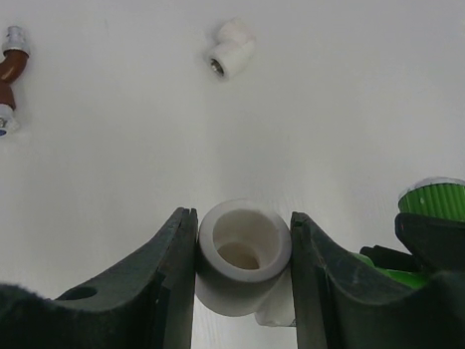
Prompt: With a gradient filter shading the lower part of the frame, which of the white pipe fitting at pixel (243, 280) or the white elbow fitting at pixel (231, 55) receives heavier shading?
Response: the white pipe fitting

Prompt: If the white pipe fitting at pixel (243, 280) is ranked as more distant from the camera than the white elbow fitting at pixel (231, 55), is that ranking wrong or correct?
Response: wrong

